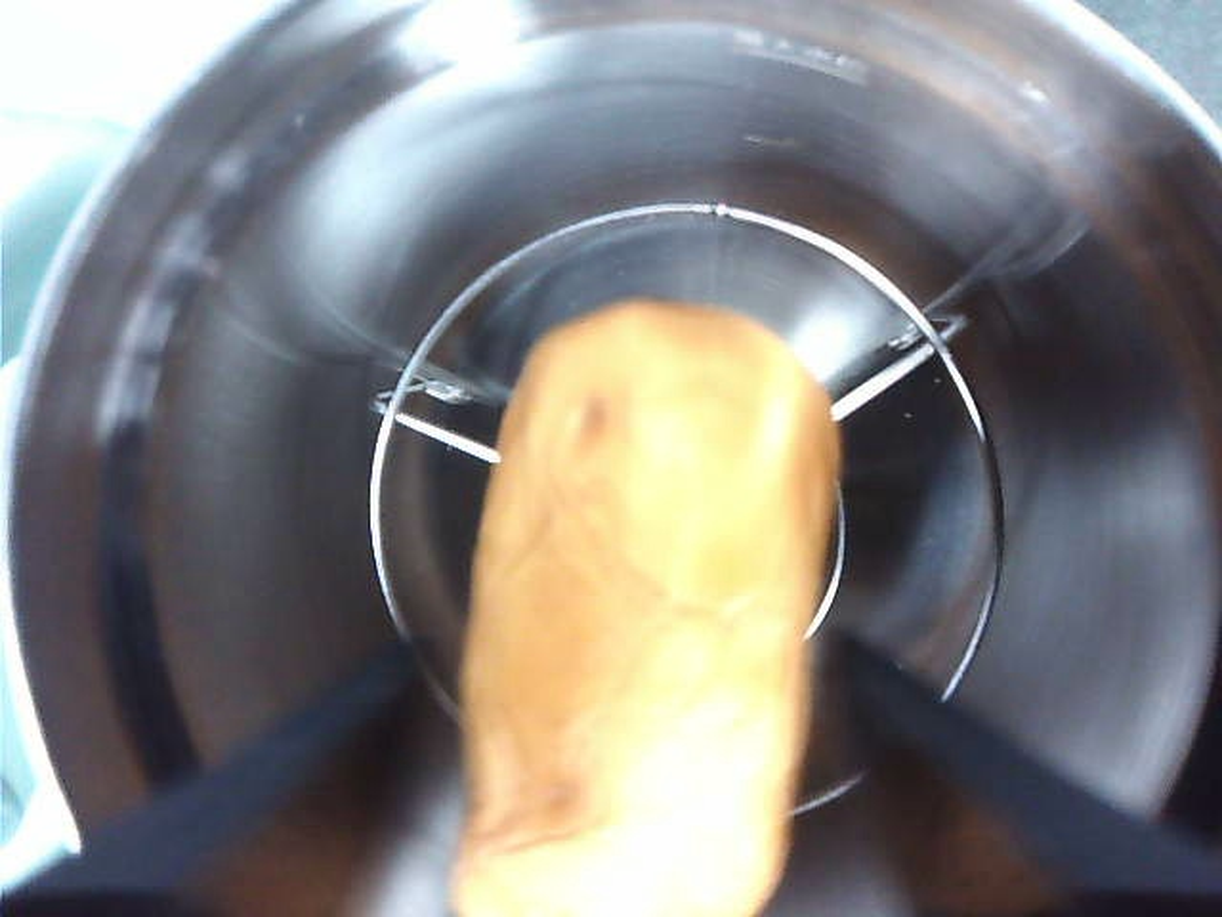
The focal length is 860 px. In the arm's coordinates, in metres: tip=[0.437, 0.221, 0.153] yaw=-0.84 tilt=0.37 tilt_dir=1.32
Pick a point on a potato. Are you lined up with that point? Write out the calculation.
Potato: pixel (646, 633)
Where the gripper would land: (633, 662)
Offset right in the image ≈ 0.006 m
Offset up in the image ≈ 0.012 m
Image right, in the arm's axes = (cos(yaw), sin(yaw)) = (cos(-0.84), sin(-0.84)) = (0.667, -0.745)
Image up, in the arm's axes = (-sin(yaw), cos(yaw)) = (0.745, 0.667)
Move = offset right × image right + offset up × image up = 0.006 × (0.667, -0.745) + 0.012 × (0.745, 0.667) = (0.013, 0.004) m
New position = tip + move = (0.437, 0.221) + (0.013, 0.004) = (0.450, 0.225) m
Length of the move = √(0.013² + 0.004²) = 0.014 m
Lined up (within 0.02 m)? 0.014 < 0.02, so yes
